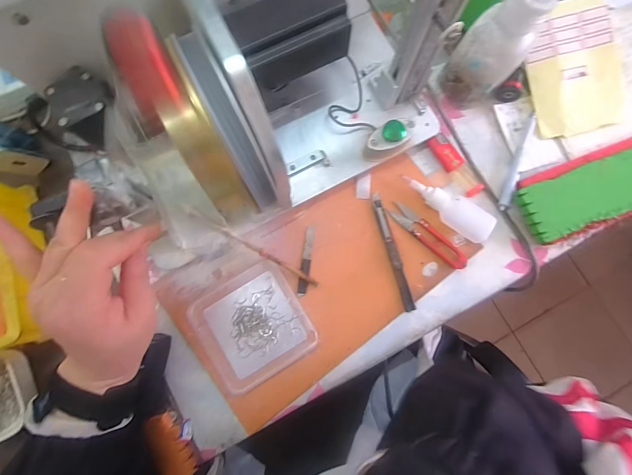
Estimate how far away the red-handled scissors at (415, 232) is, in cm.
35.9
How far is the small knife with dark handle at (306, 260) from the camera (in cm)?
35.7
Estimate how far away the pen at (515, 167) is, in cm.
37.3
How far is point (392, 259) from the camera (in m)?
0.353
